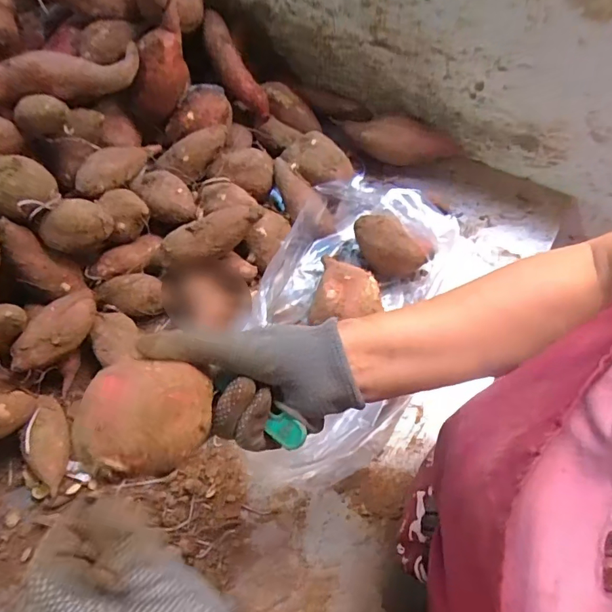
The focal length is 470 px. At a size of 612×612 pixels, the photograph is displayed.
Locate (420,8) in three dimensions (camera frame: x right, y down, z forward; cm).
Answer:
(13.2, -34.5, 54.9)

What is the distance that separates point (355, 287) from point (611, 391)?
30.5cm

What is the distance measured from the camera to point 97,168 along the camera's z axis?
54.0cm

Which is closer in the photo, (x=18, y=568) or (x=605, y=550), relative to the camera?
(x=605, y=550)

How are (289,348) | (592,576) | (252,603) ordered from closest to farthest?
(592,576)
(289,348)
(252,603)

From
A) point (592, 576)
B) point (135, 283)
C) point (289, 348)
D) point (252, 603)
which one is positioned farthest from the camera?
point (135, 283)

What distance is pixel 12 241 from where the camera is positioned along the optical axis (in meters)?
0.482

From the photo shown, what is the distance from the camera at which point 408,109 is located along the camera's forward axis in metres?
0.665

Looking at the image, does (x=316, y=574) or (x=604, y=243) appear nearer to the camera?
(x=604, y=243)

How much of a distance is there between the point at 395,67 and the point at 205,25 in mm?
263

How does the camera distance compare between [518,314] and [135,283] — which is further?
[135,283]

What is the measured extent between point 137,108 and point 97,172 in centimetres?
12.6

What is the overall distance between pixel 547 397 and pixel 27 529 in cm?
48.6

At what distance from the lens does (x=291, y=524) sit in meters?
0.454

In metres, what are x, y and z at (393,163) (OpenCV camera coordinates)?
(0.122, -0.198, 0.657)

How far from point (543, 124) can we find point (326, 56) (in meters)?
0.306

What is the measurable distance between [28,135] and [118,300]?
212 millimetres

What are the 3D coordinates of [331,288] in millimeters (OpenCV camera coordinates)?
(27, -18, 497)

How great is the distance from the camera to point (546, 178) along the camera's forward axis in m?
0.638

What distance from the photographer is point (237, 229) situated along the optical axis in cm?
52.1

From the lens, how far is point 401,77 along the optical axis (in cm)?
63.4

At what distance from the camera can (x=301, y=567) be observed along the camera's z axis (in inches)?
17.24

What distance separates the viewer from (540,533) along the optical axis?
20.5cm
